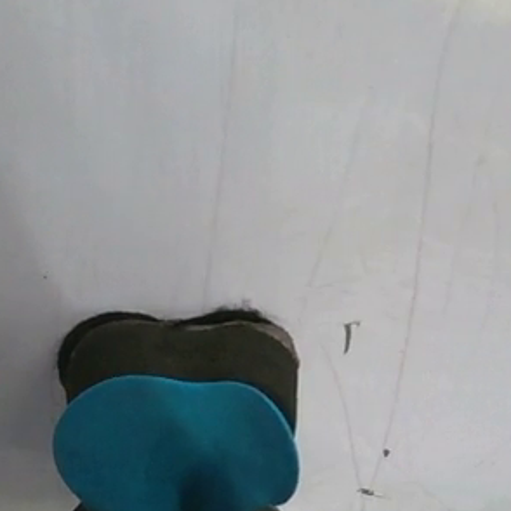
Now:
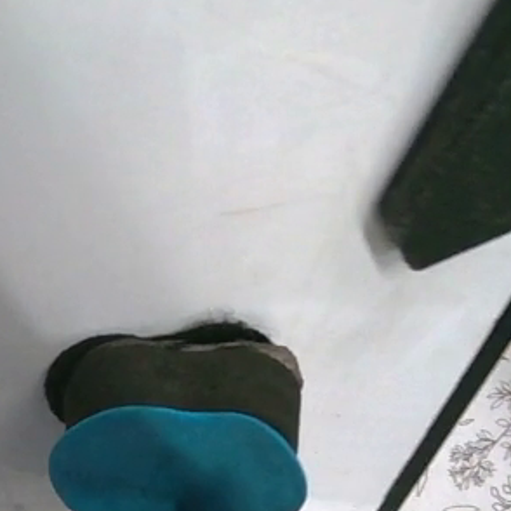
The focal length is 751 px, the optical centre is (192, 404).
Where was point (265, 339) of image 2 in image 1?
moved
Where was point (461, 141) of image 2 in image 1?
moved
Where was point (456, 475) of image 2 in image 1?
out of view
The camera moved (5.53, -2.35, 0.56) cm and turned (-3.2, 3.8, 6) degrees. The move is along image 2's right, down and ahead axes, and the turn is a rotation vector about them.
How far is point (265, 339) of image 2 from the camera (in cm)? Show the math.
Match in image 1: it moved, so can't triangulate
Depth by eye ≈ 11.7 cm
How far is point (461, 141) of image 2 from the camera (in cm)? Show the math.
Match in image 1: it moved, so can't triangulate
Depth by eye ≈ 9.4 cm
